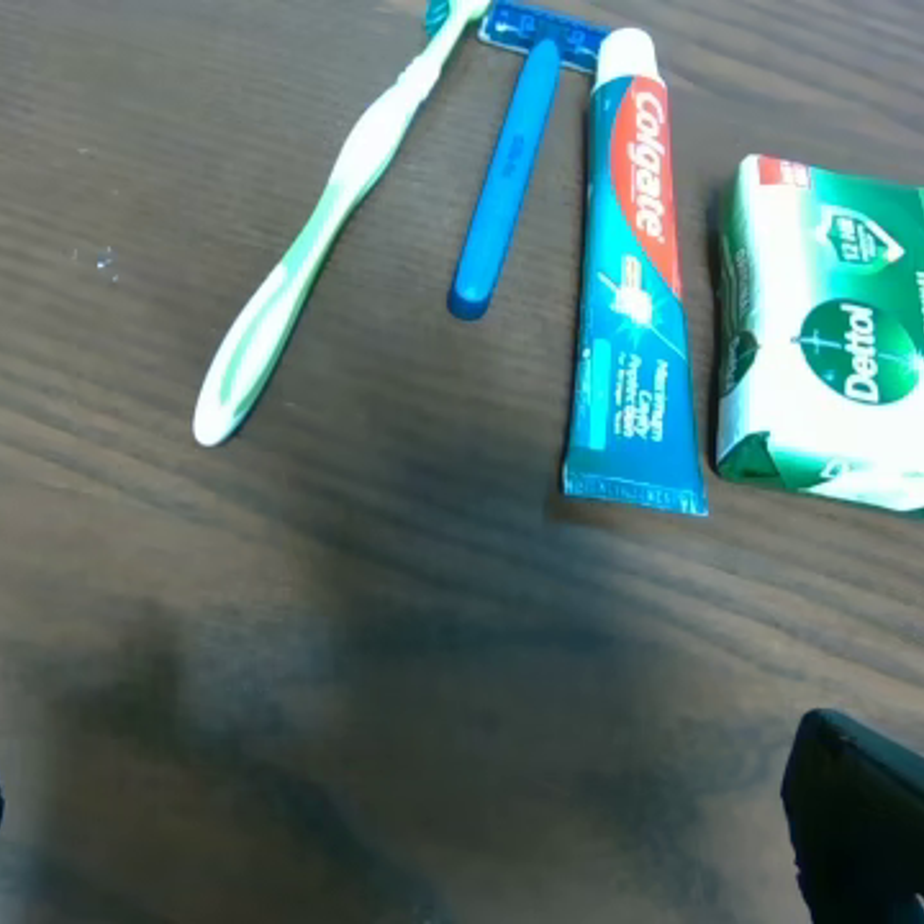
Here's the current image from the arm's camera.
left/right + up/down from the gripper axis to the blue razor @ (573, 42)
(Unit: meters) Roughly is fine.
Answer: Right: 0.06 meters; up: 0.08 meters.
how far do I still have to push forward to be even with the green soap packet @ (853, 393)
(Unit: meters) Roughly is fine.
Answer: Around 0.10 meters.
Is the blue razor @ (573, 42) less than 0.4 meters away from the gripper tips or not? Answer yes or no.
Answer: Yes.
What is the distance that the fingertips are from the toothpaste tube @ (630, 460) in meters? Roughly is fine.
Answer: Around 0.12 meters.
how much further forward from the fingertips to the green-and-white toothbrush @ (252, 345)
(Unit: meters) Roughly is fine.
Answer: Around 0.11 meters.
